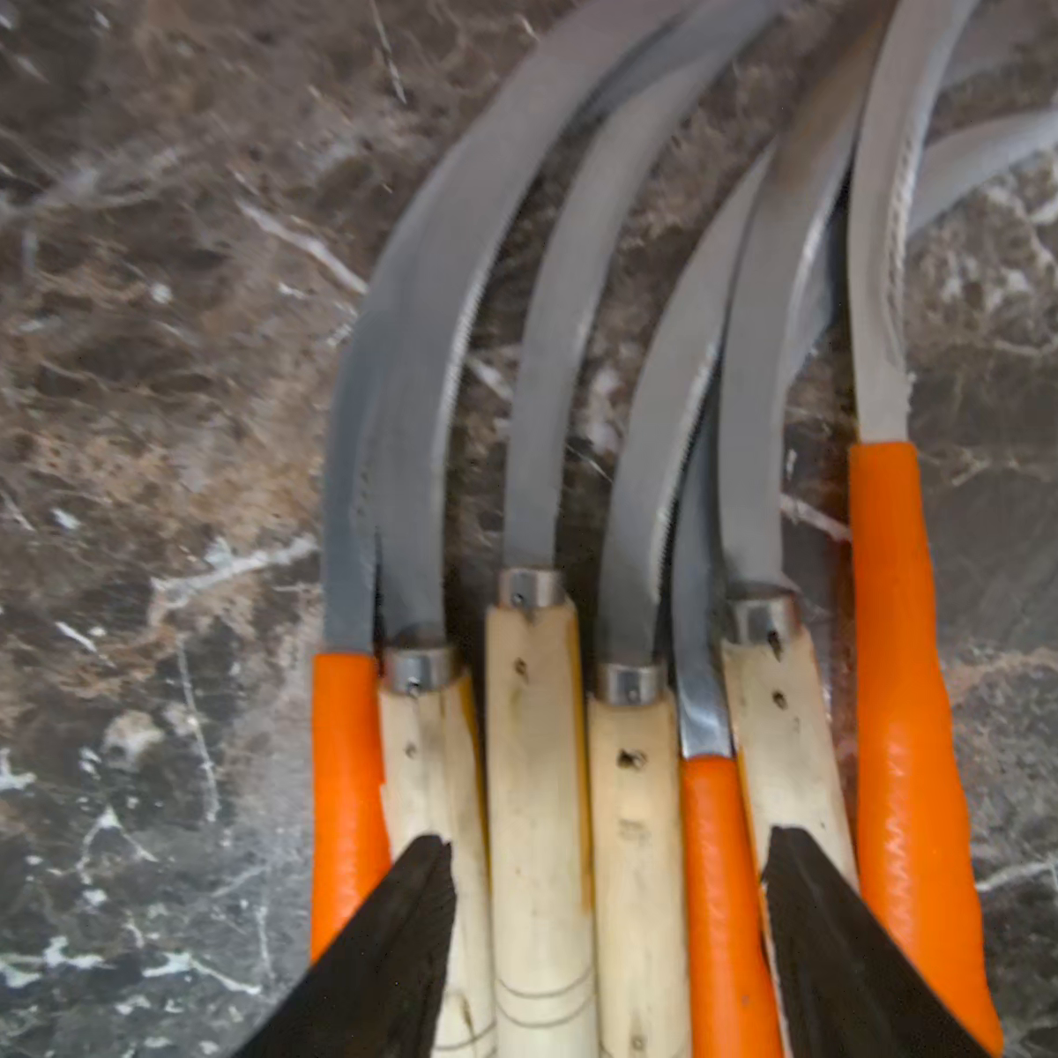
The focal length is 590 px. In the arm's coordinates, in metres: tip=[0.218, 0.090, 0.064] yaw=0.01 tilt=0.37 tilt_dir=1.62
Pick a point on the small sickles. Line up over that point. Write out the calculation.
Small sickles: at (535, 778)
Where the gripper would land: (617, 756)
Gap right in the picture ≈ -0.018 m
Gap up in the picture ≈ -0.003 m
Picture right, in the arm's axes = (cos(yaw), sin(yaw)) = (cos(0.01), sin(0.01)) = (1.000, 0.010)
Picture up, in the arm's axes = (-sin(yaw), cos(yaw)) = (-0.010, 1.000)
Move = gap right × picture right + gap up × picture up = -0.018 × (1.000, 0.010) + (-0.003) × (-0.010, 1.000) = (-0.018, -0.003) m
New position = tip + move = (0.218, 0.090) + (-0.018, -0.003) = (0.200, 0.087) m
Distance to move = √((-0.018)² + (-0.003)²) = 0.018 m
Already lined up (within 0.02 m)? 0.018 < 0.02, so yes
